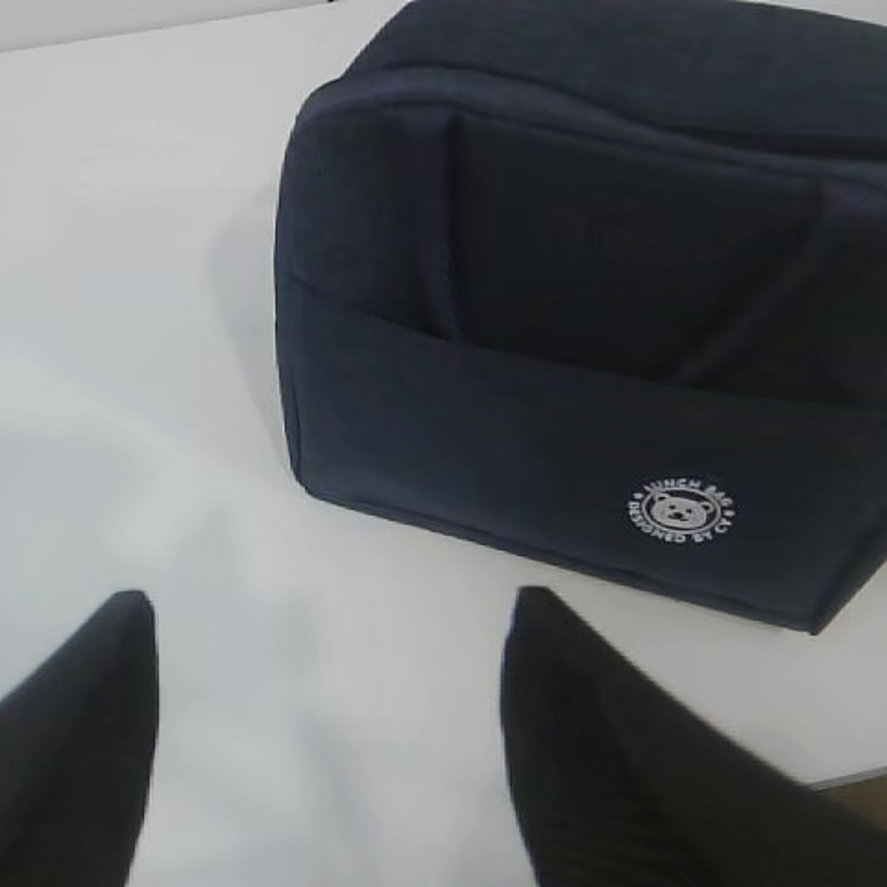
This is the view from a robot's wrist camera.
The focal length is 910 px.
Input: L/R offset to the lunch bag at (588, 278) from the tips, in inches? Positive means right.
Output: 3.1
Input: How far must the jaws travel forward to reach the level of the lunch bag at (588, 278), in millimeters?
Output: 165
